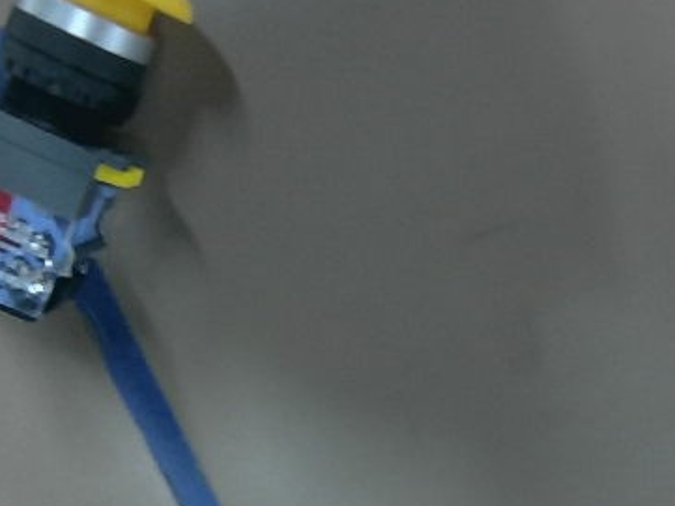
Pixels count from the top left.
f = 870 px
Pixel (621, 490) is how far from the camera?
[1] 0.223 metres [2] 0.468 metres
1
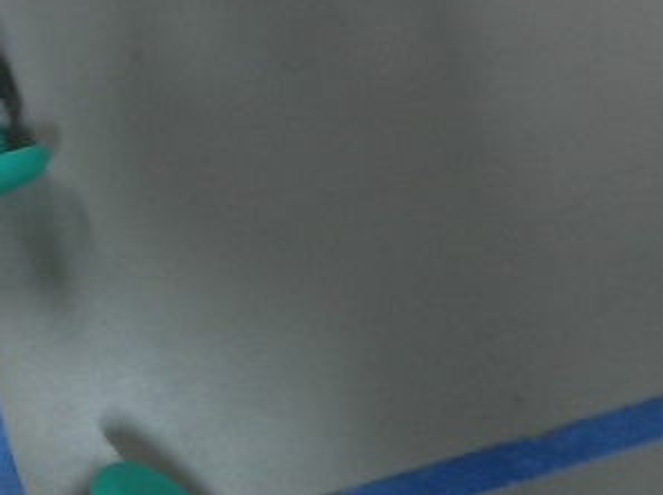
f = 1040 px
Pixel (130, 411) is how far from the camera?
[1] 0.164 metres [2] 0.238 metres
2
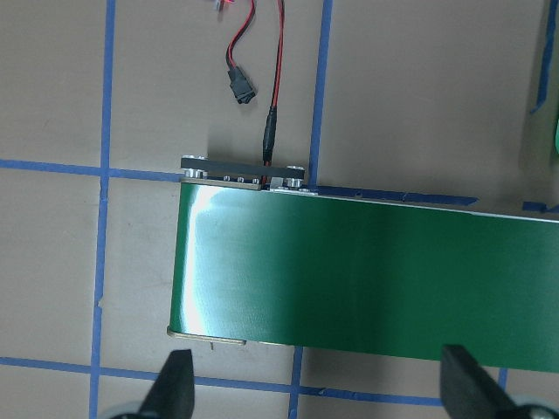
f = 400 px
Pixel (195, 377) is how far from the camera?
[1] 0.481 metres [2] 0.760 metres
1
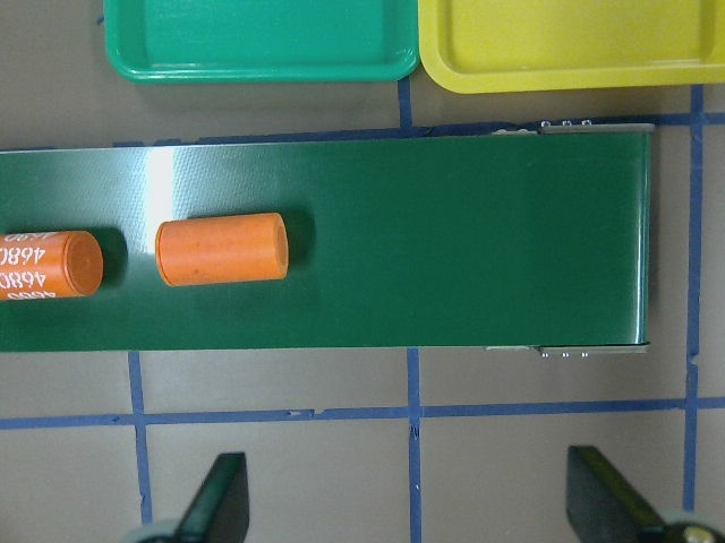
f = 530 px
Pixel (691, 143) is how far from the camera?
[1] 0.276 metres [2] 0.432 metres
2
